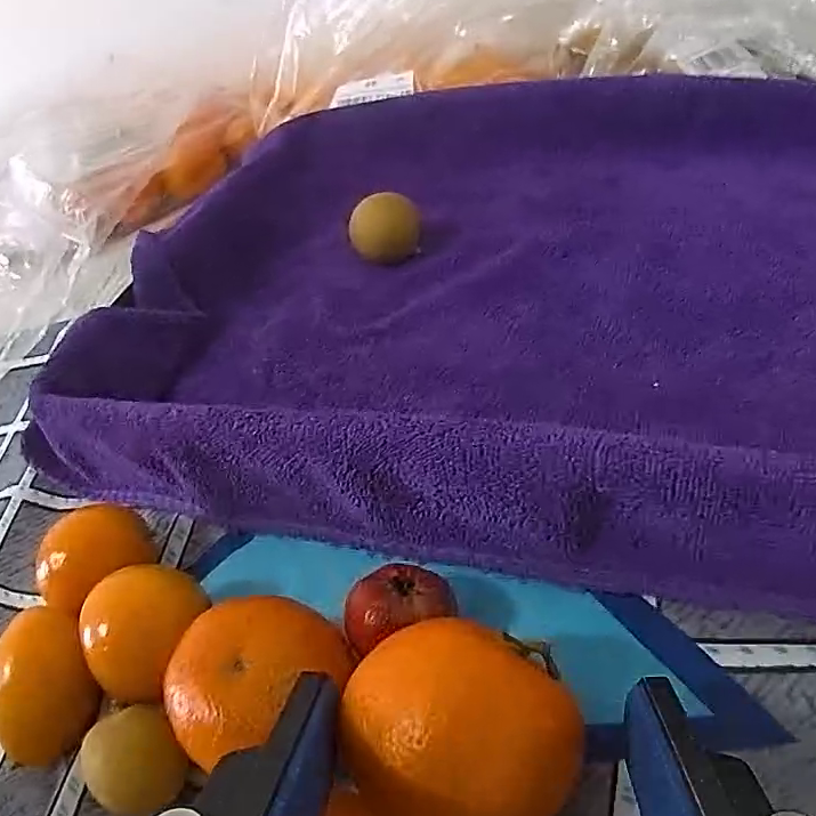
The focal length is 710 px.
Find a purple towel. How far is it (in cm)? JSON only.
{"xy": [661, 352], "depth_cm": 18.3}
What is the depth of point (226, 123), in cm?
35.8
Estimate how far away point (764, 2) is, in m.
0.246
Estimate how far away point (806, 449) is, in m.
0.152
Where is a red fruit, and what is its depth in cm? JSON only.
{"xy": [388, 599], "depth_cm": 13.7}
